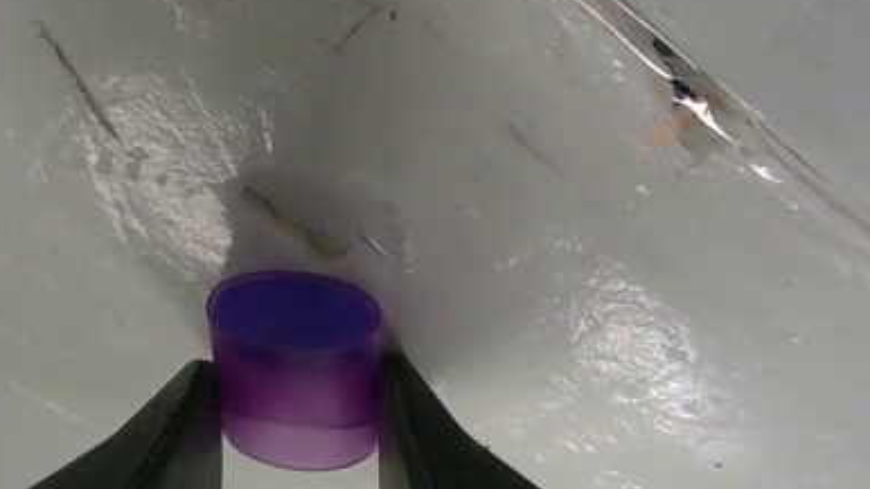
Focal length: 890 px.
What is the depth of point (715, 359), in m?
0.14
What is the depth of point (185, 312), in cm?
15.4
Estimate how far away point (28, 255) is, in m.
0.15
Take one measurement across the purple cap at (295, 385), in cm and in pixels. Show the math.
Real span ≈ 3.3 cm
Opposite edges: (295, 273), (295, 467)
Apparent span = 467 - 273 = 194 px
